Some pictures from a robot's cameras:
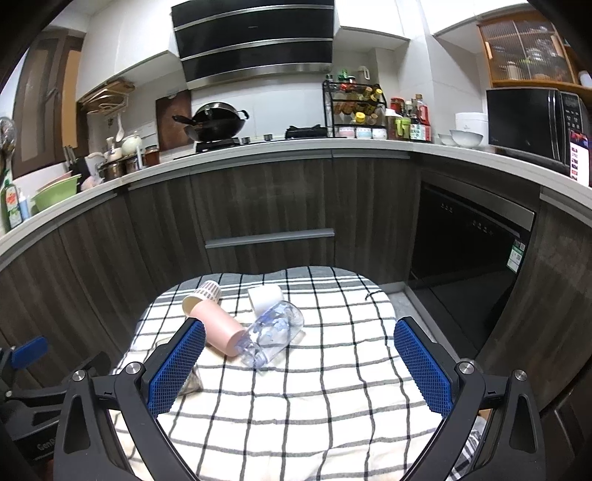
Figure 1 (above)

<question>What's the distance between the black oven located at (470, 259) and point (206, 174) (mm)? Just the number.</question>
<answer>1054</answer>
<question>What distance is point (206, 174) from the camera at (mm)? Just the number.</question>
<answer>844</answer>
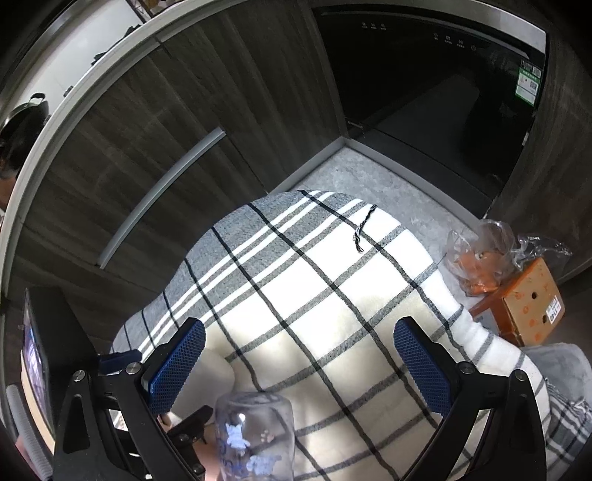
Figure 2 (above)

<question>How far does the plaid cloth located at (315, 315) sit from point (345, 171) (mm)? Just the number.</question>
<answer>813</answer>
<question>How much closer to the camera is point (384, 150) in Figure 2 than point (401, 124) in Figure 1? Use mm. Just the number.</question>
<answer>183</answer>
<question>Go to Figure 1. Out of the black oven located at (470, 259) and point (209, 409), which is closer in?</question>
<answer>point (209, 409)</answer>
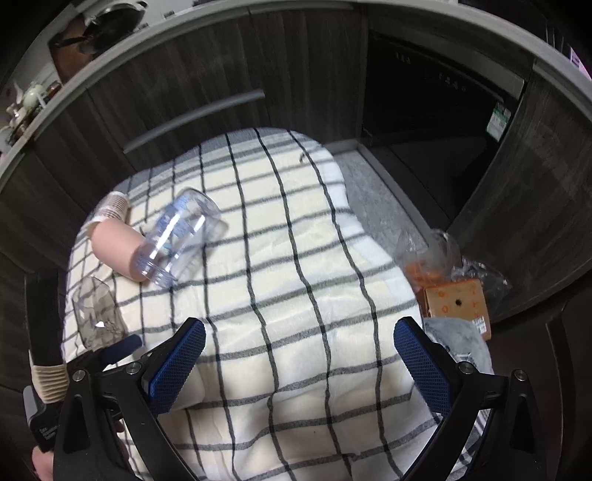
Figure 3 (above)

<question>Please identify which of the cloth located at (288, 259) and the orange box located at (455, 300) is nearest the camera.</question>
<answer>cloth</answer>
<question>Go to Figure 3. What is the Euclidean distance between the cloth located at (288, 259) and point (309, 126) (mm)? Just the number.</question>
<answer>818</answer>
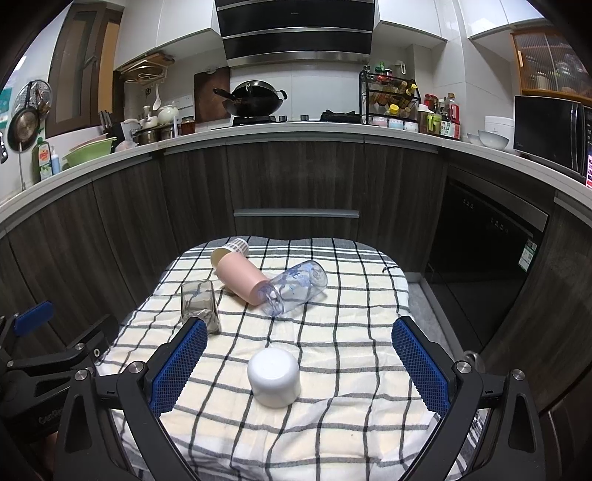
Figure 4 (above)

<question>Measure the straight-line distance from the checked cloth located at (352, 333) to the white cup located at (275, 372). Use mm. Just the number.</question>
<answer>174</answer>
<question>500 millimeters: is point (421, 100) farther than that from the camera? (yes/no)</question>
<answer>Yes</answer>
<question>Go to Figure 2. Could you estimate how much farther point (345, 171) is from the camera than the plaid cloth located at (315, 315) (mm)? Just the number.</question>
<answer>680</answer>
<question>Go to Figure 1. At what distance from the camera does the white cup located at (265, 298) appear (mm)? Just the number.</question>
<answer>432</answer>
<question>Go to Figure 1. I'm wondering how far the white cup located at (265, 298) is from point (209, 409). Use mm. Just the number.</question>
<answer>234</answer>
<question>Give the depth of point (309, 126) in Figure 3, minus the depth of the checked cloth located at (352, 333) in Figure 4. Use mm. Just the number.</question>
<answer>501</answer>
